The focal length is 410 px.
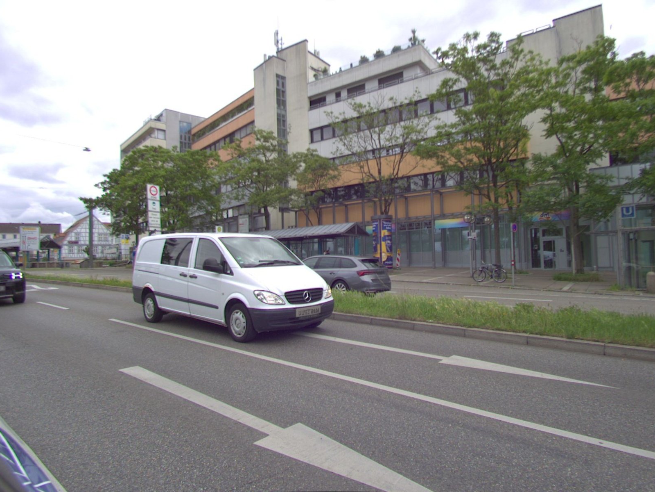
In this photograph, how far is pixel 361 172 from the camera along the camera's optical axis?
134 ft

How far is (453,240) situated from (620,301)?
22.1 m

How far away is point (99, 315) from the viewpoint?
10.1 metres

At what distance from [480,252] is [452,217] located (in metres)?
4.00

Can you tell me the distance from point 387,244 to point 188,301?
22.8 metres

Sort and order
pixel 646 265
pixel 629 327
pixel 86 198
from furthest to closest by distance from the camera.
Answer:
1. pixel 86 198
2. pixel 646 265
3. pixel 629 327

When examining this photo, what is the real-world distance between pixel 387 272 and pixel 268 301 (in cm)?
529

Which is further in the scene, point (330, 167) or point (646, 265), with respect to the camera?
point (330, 167)

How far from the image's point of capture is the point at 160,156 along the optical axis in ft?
132

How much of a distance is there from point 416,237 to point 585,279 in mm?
17364

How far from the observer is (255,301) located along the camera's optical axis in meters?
7.09

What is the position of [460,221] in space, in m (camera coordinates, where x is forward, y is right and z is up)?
(32.63, 10.67, 1.89)

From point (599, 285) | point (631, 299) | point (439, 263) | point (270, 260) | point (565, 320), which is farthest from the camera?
point (439, 263)

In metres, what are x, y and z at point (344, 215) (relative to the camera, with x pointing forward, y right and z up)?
(41.94, 1.81, 3.11)

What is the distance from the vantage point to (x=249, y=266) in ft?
25.3

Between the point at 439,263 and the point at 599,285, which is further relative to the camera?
the point at 439,263

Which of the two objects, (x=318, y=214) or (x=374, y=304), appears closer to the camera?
(x=374, y=304)

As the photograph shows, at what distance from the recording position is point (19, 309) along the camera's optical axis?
11.9 m

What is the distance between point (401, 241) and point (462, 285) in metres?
17.4

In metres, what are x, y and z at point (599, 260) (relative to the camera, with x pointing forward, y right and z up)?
(28.92, 19.48, -1.04)

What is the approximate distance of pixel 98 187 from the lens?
4332 cm

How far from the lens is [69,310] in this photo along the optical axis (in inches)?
440

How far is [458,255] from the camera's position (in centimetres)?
3511
